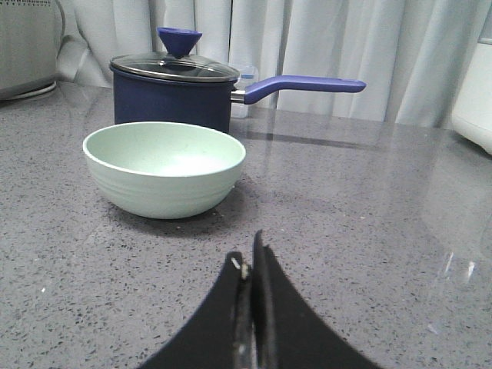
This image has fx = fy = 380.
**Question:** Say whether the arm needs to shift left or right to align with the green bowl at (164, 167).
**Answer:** Left for the green bowl at (164, 167).

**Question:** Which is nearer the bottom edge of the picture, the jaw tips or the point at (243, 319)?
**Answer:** The point at (243, 319) is closer to the bottom edge than the jaw tips.

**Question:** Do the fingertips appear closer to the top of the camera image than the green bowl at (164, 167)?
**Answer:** No.

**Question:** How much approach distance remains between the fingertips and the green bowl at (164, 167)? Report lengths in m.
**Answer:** Around 0.263 meters forward.

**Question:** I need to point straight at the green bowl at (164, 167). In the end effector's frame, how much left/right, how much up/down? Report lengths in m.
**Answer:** The gripper should go 0.085 meters left and 0.056 meters down.

